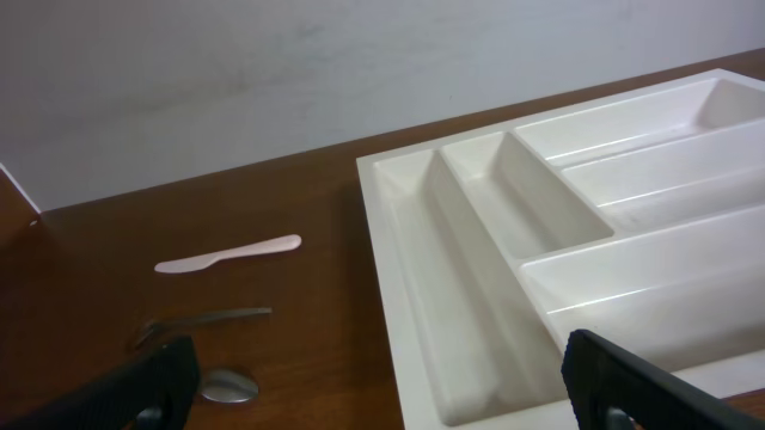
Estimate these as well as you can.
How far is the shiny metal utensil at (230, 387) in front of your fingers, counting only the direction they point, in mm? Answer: Looks like 125 mm.
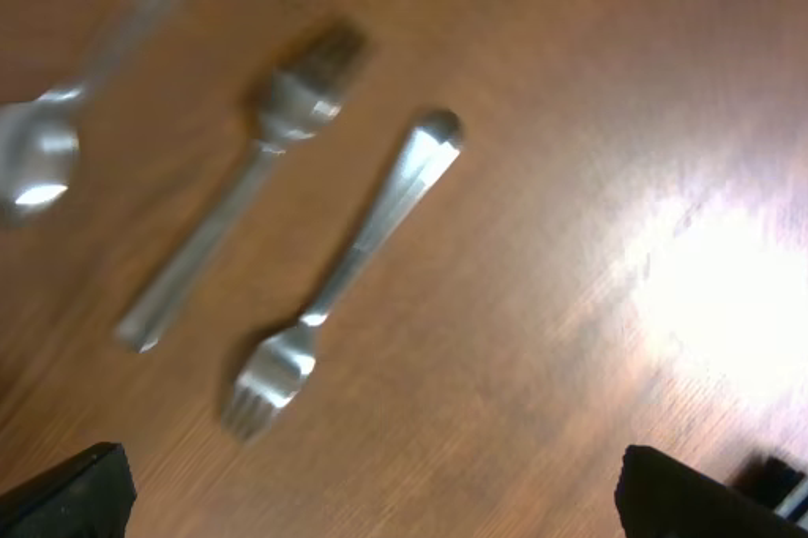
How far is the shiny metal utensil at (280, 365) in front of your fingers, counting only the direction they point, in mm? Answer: Looks like 138 mm.
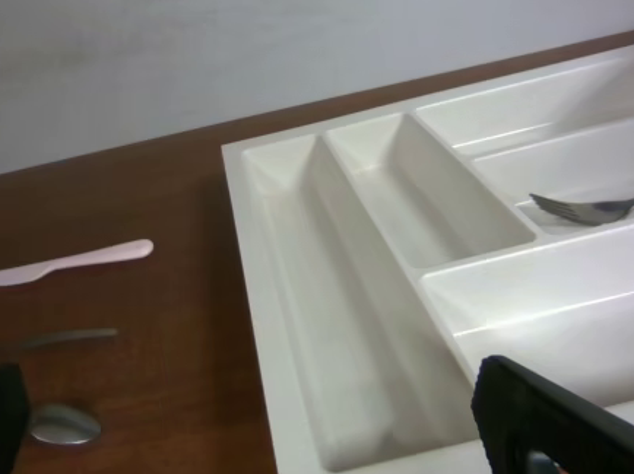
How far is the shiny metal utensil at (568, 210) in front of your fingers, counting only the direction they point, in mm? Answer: Looks like 240 mm.
